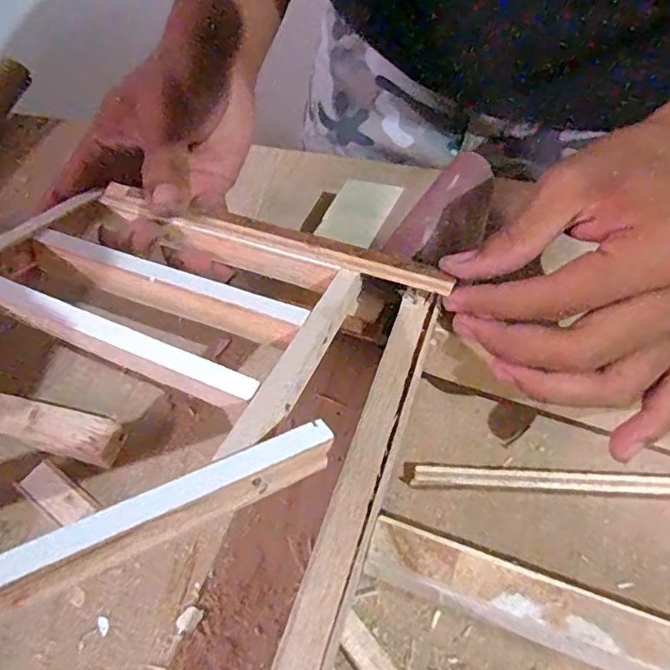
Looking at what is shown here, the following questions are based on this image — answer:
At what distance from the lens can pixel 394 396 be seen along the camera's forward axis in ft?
0.752

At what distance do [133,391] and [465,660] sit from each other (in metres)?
0.208

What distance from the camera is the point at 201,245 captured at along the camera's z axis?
0.903 ft

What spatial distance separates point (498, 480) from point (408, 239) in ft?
0.435

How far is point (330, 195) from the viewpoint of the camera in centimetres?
38.8

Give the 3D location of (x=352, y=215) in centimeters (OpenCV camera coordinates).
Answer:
(1.1, -7.5, 33.6)

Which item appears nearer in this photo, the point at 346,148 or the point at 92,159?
the point at 92,159

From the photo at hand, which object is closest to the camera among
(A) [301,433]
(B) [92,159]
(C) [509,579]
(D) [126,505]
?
(D) [126,505]

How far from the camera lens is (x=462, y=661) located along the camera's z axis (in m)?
0.232

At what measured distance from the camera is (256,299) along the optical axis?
0.231m

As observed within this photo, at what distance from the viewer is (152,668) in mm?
226

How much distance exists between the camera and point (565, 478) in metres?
0.269

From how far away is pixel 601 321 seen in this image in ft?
0.719

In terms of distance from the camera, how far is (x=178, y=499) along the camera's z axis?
0.157 metres

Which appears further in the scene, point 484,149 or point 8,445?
point 484,149

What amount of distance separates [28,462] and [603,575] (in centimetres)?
28.0

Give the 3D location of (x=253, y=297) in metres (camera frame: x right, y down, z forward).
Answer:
(-0.035, -0.016, 0.231)

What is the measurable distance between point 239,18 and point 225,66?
0.108ft

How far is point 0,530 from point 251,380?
0.158 meters

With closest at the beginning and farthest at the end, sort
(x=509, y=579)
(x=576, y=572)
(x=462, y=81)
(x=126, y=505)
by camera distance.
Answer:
(x=126, y=505)
(x=509, y=579)
(x=576, y=572)
(x=462, y=81)

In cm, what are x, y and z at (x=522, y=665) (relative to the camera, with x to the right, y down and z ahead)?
(7.8, 13.7, 23.1)

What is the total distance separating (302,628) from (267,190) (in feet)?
0.974
